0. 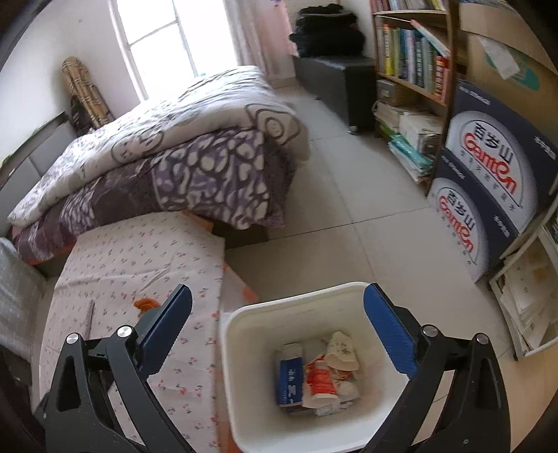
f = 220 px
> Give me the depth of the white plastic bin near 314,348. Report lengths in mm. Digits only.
417
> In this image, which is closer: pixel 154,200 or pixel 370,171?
pixel 154,200
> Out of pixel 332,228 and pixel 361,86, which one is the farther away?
pixel 361,86
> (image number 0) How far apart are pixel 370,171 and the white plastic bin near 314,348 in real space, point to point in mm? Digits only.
707
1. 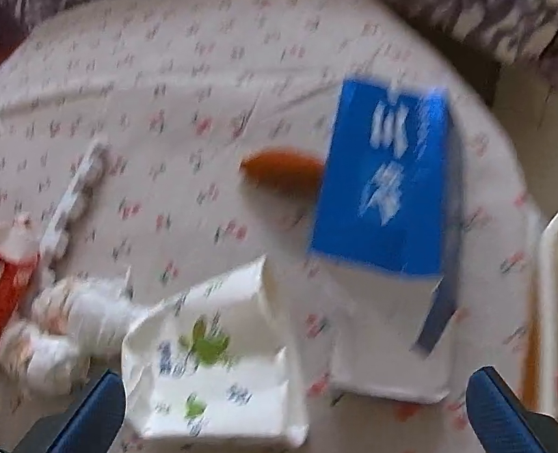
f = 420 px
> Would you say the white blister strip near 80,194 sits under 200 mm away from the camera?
No.
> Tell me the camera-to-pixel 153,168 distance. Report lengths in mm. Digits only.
275
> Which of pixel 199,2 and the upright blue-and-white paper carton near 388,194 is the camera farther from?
pixel 199,2
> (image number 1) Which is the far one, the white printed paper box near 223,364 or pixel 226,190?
pixel 226,190
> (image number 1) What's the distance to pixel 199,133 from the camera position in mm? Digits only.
278
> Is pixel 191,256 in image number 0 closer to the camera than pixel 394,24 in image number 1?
No.
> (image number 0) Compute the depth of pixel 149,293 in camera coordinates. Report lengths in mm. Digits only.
314
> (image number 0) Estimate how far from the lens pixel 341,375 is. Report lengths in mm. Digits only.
354
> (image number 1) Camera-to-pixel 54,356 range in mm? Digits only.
192
